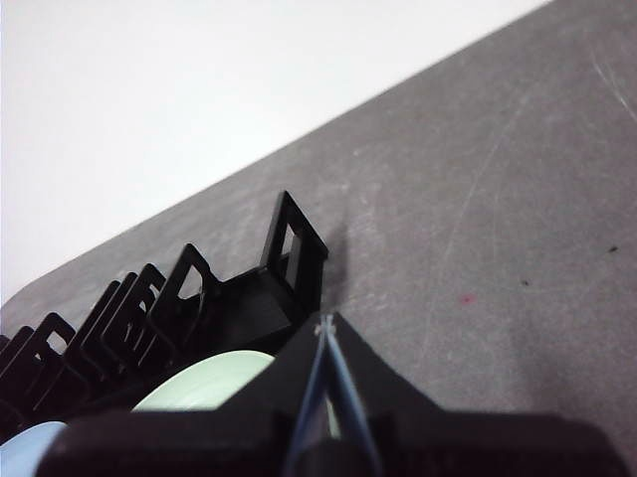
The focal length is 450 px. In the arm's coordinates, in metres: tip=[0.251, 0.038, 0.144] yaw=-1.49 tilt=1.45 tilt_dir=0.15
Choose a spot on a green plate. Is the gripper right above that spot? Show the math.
Green plate: at (204, 382)
Spot straight below the gripper: below the image
Gap right in the image: about -0.143 m
Gap up in the image: about 0.117 m
Image right, in the arm's axes = (cos(yaw), sin(yaw)) = (cos(-1.49), sin(-1.49)) = (0.081, -0.997)
Image up, in the arm's axes = (-sin(yaw), cos(yaw)) = (0.997, 0.081)
Move = gap right * image right + gap up * image up = -0.143 * (0.081, -0.997) + 0.117 * (0.997, 0.081) = (0.105, 0.152) m
New position = tip + move = (0.251, 0.038) + (0.105, 0.152) = (0.356, 0.190) m
Length of the move = sqrt(0.105^2 + 0.152^2) = 0.185 m
Lined up (within 0.02 m)? 0.185 >= 0.02, so no
